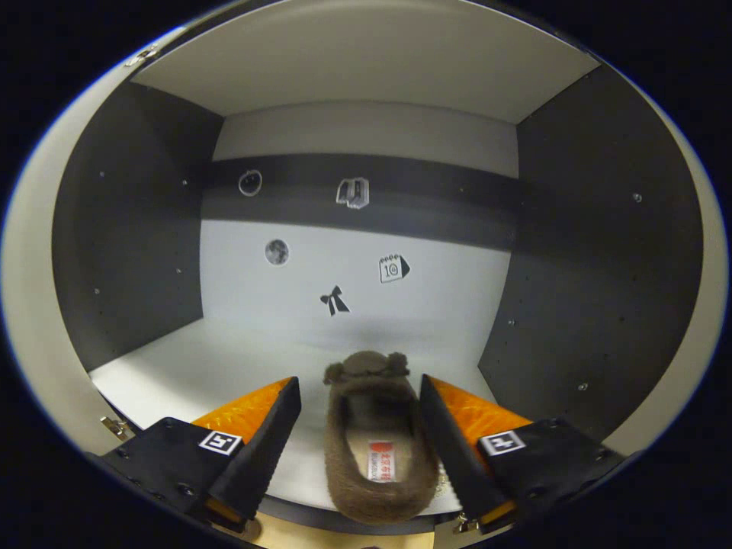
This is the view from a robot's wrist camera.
Prompt: nearer the camera? the shelf at x=239, y=366 or the surface at x=252, y=217
Tell me briefly.
Response: The shelf at x=239, y=366 is the nearer one.

Prompt: Find the real distance, not the image one, between the shelf at x=239, y=366 and the surface at x=231, y=220. Answer in centimeters. Tell me briefly.
Response: About 24.5 centimeters apart.

Prompt: Distance of the surface at x=313, y=245 from the lens? Answer in centimeters. Tell me briefly.
Response: Depth: 32.7 centimeters.

Prompt: If I'm looking through this camera, how far away is the surface at x=561, y=306? Answer in centimeters. Tell me briefly.
Response: 17.0 centimeters.

Prompt: Is the distance from the camera to the surface at x=442, y=146 smaller than the distance from the camera to the surface at x=231, y=220? True or false?
Response: True.

Prompt: Who's closer to the camera, the surface at x=208, y=428 or the surface at x=342, y=245? Tell me briefly.
Response: Closer: the surface at x=208, y=428

Prompt: What is the Euclidean distance between the surface at x=208, y=428 and the surface at x=342, y=245? Answer in centimeters. Tell me briefly.
Response: They're about 28.4 centimeters apart.

